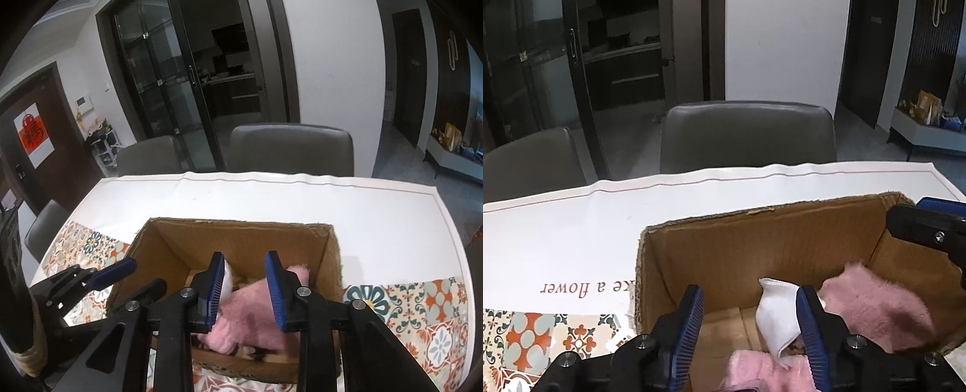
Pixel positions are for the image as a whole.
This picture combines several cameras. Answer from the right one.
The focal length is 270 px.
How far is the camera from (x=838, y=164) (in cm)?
53.6

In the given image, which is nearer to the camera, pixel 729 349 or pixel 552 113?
pixel 729 349

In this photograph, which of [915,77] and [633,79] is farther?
[633,79]

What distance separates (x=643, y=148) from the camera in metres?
2.169

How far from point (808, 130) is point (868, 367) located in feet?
1.748

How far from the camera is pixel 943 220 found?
0.094 metres

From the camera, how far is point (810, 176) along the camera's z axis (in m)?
0.508

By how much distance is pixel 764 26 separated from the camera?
3.381 ft

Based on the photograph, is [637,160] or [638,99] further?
[638,99]

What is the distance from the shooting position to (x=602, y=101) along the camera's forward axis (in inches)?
114.85

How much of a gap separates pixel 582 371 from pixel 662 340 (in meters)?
0.031

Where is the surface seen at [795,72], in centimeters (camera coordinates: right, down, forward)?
(33.1, -61.5, 118.0)

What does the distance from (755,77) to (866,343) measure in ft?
4.215

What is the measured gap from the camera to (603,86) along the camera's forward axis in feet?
9.223

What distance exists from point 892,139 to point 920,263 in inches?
103.14

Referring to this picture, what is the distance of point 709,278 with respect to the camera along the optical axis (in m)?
0.232

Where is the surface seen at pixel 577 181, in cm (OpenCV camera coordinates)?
(-32.8, -4.1, 53.4)
